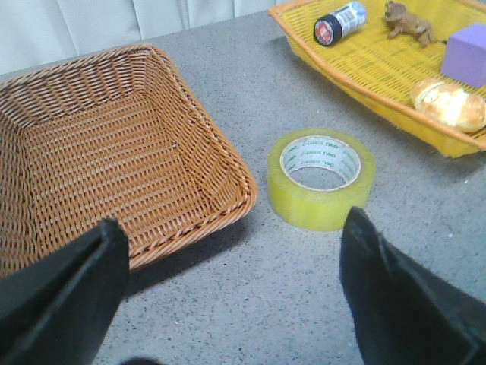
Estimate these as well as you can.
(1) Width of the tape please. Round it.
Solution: About 10 centimeters
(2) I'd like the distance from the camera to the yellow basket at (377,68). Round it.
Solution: About 57 centimeters
